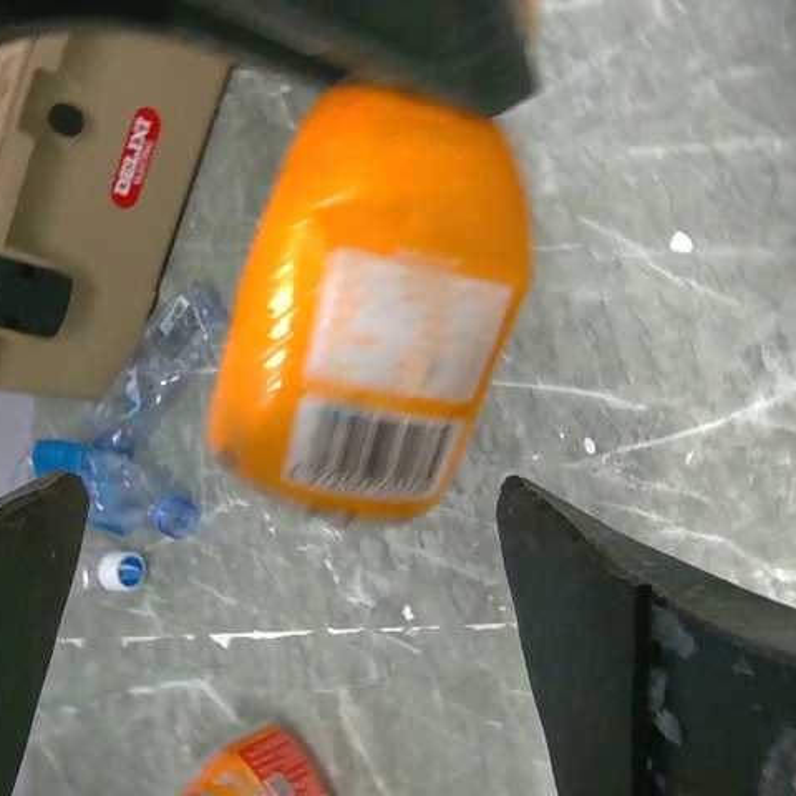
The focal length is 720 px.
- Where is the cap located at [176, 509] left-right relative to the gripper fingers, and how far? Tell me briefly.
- Roughly 10.3 cm left.
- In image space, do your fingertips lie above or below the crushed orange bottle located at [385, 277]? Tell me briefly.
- In the image, the fingertips are below the crushed orange bottle located at [385, 277].
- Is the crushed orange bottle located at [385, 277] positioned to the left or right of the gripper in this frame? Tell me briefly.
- My answer: right.
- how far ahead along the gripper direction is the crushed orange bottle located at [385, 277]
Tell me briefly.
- Around 2.7 cm forward.
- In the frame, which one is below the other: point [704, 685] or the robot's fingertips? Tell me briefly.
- In the frame, point [704, 685] is below the robot's fingertips.
